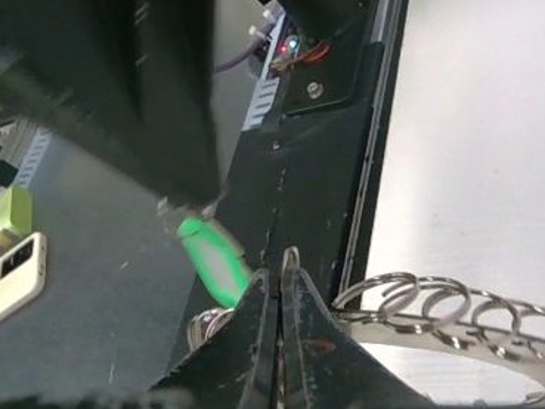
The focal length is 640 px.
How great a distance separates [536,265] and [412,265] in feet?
0.247

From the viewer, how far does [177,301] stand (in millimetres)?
507

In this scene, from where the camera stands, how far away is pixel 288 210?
0.486 meters

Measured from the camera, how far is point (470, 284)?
1.198ft

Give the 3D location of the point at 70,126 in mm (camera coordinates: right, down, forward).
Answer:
(-47, -18, 151)

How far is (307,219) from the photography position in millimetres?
470

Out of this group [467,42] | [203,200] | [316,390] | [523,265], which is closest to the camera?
[316,390]

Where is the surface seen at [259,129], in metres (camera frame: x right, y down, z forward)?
(-0.011, -0.066, 0.557)

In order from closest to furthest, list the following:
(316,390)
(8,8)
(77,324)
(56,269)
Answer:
(316,390)
(8,8)
(77,324)
(56,269)

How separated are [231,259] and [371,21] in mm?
399

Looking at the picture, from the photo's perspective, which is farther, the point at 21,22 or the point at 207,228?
the point at 207,228

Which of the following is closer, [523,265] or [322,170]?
[523,265]

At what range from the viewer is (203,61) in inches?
6.73

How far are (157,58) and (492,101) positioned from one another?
0.317m

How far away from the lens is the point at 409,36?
1.665 ft

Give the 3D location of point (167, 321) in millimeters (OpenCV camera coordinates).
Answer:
(-82, 92, 502)

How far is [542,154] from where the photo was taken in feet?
1.250

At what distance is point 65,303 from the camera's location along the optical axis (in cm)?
59.9

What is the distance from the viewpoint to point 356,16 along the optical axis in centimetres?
54.7

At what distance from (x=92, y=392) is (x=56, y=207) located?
0.846 ft

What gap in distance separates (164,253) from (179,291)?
0.050 meters

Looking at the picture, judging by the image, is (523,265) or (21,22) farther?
(523,265)

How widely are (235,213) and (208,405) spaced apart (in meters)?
0.446
